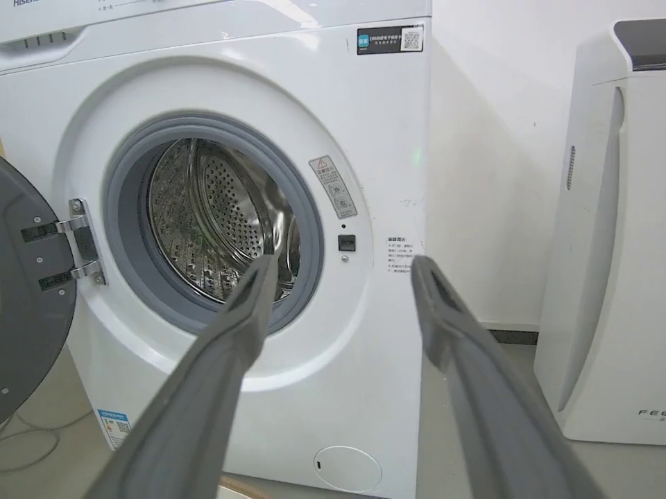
> Give the depth of the spot at (42, 294) relative to the camera.
47.9 centimetres
> As seen in the photo, which lies farther from the camera: the spot at (44, 424) or the spot at (207, 347)?
the spot at (44, 424)
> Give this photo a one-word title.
Washer
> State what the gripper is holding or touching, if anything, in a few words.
Nothing; its jaws are empty
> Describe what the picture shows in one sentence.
Two open gray gripper fingers point toward a white front-loading washing machine with its round door open and its metal drum empty, with a tall white appliance standing to the right against a white wall.
> Next: the metal hinge located at (80, 249) or the big white front-loading washing machine located at (227, 91), which is closer to the camera?
the big white front-loading washing machine
> Can you measure the metal hinge located at (80, 249) to the big white front-loading washing machine located at (227, 91)?
34.0 centimetres
